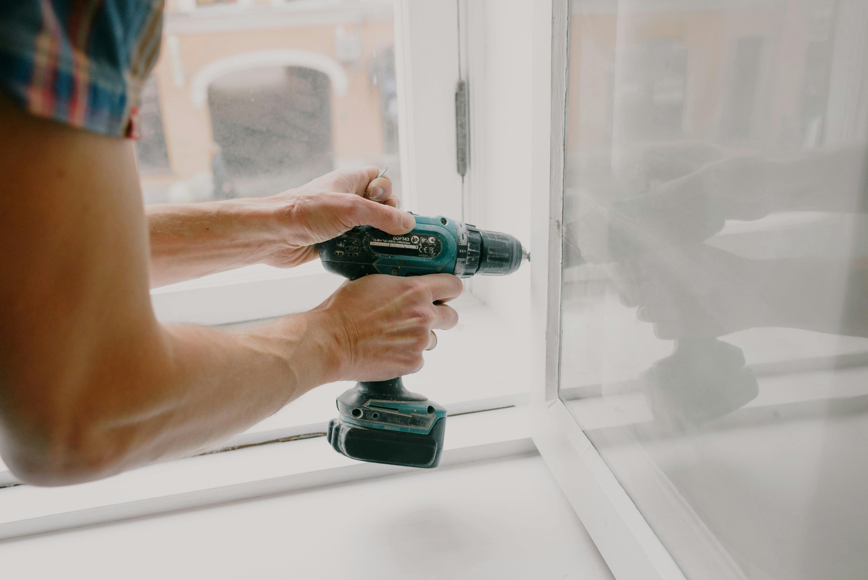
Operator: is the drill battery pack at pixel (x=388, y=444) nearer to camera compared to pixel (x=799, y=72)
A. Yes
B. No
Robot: B
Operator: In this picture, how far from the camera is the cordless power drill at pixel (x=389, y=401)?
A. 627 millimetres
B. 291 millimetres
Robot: A
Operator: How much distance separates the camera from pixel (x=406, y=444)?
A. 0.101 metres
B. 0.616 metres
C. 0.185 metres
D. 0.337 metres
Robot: B
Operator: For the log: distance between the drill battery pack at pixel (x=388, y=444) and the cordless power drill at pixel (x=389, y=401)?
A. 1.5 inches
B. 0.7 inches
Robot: A
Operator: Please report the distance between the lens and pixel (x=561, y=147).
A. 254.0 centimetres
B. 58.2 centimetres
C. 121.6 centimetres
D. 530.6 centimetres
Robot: B
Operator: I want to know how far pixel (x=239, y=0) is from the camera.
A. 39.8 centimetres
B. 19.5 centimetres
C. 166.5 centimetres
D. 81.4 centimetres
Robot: D
